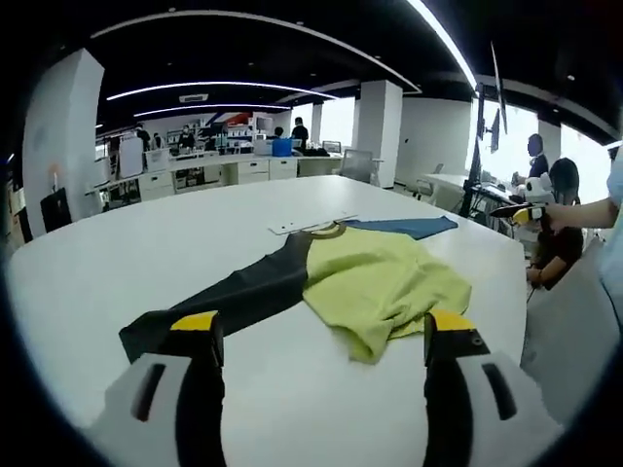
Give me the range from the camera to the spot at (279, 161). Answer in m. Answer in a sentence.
The distance between the camera and the spot at (279, 161) comes out to 2.36 meters.
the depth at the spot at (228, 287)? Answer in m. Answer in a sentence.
The spot at (228, 287) lies at roughly 0.30 meters from the camera.
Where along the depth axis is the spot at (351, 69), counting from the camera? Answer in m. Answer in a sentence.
By my estimate, the spot at (351, 69) is 3.30 meters from the camera.
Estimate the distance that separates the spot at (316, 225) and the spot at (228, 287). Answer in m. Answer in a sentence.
The spot at (228, 287) lies at a distance from the spot at (316, 225) of about 0.31 meters.
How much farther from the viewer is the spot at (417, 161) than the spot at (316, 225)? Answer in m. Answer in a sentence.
Measured from the camera, the spot at (417, 161) sits behind the spot at (316, 225) by 3.93 meters.
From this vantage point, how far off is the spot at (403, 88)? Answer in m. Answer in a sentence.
The distance between the camera and the spot at (403, 88) comes out to 3.77 meters.
